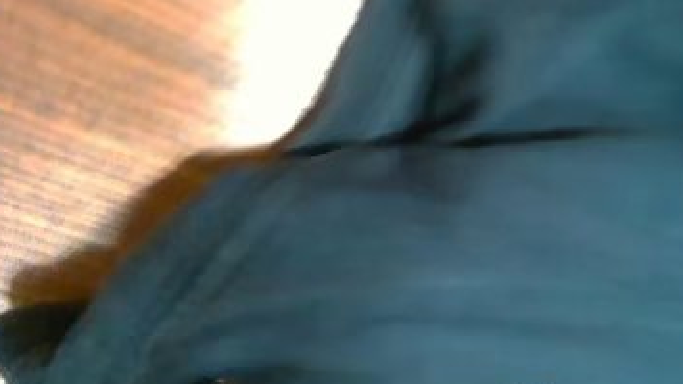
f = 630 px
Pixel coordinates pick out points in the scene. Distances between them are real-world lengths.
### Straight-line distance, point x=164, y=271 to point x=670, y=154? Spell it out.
fourteen centimetres

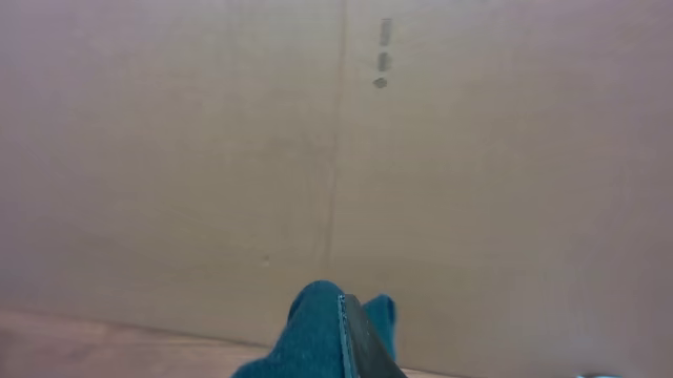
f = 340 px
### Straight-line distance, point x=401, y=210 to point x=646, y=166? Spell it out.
thirty centimetres

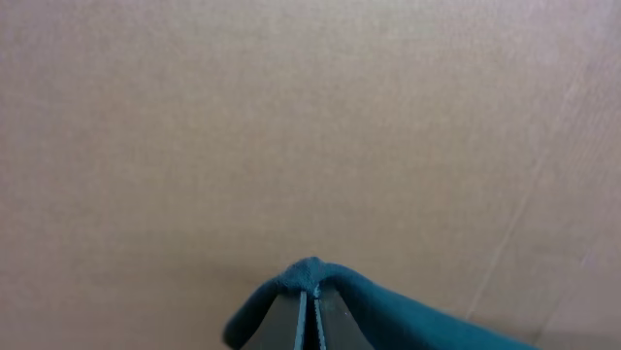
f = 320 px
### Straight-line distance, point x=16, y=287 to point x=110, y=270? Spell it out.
nine centimetres

